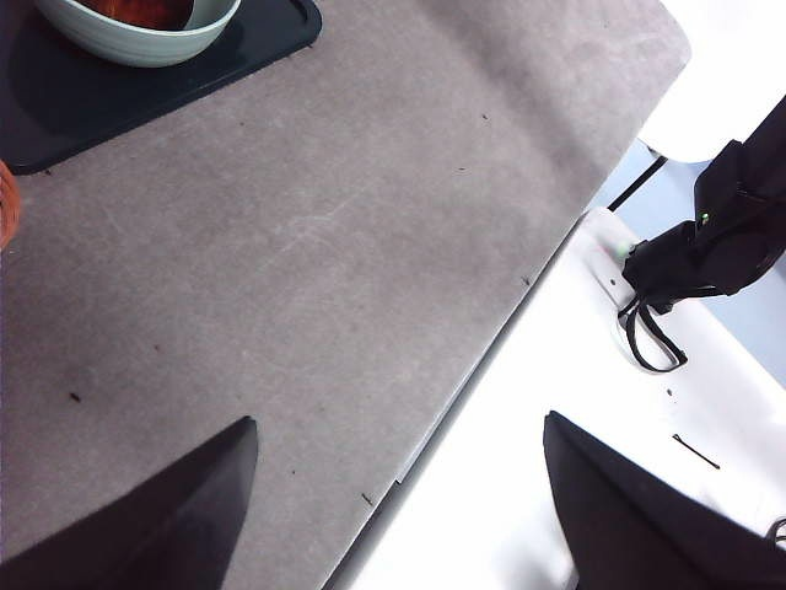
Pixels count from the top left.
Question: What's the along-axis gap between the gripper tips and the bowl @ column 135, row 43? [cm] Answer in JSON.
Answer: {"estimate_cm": 22.3}

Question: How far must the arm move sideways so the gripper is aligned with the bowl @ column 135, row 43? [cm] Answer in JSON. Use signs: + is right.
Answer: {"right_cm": -14.4}

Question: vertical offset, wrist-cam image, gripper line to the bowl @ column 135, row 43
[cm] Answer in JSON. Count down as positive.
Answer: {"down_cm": -9.2}

